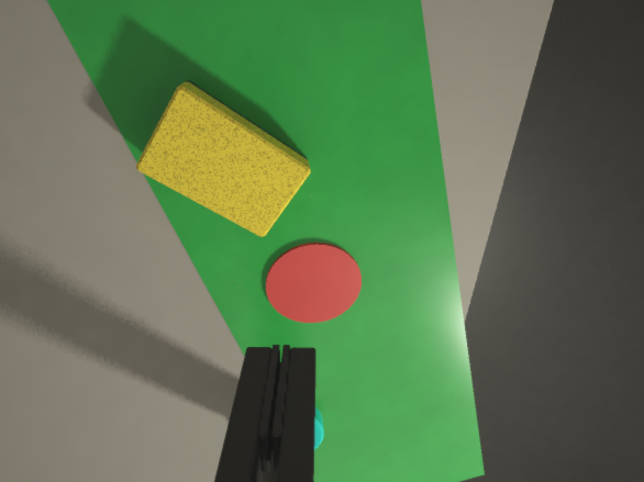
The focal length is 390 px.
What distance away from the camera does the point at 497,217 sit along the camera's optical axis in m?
1.307

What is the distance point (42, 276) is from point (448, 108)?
1.191ft

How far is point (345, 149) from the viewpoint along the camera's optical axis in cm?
30.9

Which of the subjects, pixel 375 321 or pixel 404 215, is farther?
pixel 375 321

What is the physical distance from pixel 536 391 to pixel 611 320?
454 millimetres

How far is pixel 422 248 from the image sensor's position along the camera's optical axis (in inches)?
14.33

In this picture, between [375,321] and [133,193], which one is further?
[375,321]

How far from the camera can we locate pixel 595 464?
2184 mm

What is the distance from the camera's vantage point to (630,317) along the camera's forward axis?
162.4cm

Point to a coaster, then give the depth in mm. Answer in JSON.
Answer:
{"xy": [313, 282], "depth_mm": 364}

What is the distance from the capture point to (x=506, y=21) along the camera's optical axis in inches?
10.88

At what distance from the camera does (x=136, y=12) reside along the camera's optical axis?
24.8 cm

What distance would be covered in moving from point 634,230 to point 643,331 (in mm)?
563

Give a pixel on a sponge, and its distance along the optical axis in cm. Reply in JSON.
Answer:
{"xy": [223, 159], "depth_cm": 27.2}

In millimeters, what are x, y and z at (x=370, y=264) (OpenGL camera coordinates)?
(46, -21, -366)

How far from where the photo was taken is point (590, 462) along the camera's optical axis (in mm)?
2167

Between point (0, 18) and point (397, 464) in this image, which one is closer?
point (0, 18)

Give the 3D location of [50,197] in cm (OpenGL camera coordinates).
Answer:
(-20.9, 3.4, -30.2)

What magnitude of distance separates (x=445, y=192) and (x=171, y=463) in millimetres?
449
